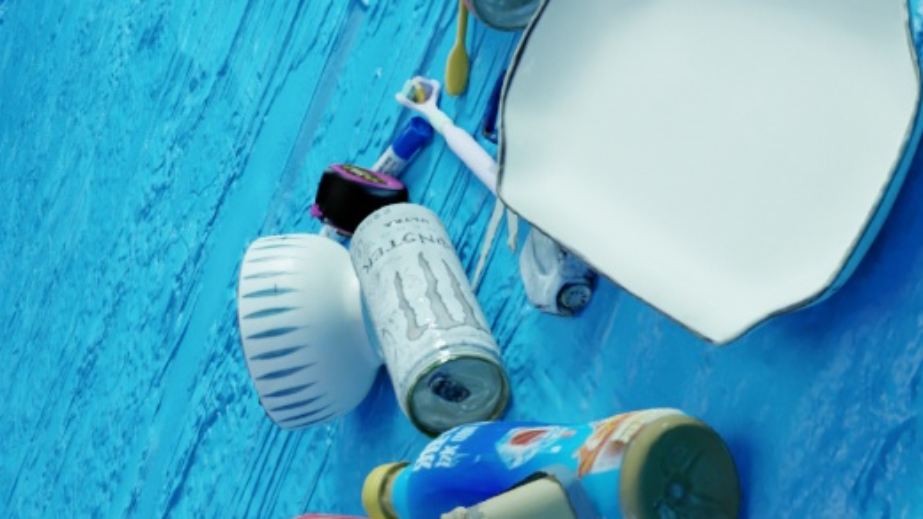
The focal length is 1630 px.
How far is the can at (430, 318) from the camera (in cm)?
87.8
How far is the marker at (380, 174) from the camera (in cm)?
105.3
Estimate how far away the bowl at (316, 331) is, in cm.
96.4
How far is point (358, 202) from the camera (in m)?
0.987
